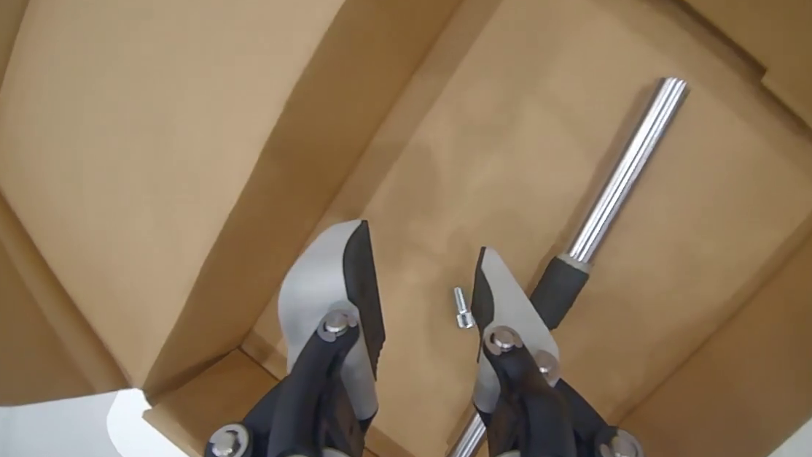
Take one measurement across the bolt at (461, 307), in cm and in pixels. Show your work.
Actual size ~ 2.4 cm
Edge pixels: (457, 287), (467, 329)
Size in the image = sqrt((467 - 457)**2 + (329 - 287)**2) = 43 px
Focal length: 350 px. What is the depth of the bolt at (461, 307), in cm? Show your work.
Depth = focal length * actual size / size in the image = 350 * 2.4 / 43 = 19.5 cm
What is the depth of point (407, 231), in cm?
19.2
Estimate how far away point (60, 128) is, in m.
0.165
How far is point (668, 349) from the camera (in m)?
0.178
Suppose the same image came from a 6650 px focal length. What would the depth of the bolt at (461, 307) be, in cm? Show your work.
Depth = focal length * actual size / size in the image = 6650 * 2.4 / 43 = 371.2 cm
